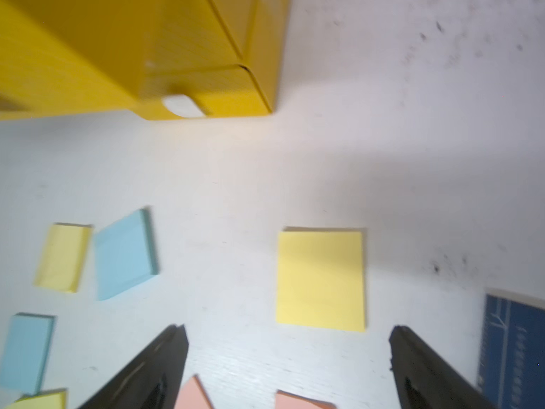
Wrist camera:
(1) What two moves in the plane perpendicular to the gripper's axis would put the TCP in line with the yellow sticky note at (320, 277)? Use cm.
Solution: 3.5 centimeters right, 6.4 centimeters down
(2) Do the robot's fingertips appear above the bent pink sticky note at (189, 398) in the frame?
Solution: Yes
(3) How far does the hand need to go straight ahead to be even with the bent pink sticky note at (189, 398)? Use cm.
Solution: About 6.0 centimeters
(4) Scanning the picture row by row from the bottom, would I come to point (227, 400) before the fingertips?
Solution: Yes
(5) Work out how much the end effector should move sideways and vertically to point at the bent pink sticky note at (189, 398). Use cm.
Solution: 8.8 centimeters left, 16.5 centimeters down
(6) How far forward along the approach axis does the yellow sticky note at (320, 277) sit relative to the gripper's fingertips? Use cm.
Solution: About 10.2 centimeters
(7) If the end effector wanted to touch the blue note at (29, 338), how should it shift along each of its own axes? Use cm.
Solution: 31.5 centimeters left, 18.3 centimeters down, 12.9 centimeters forward
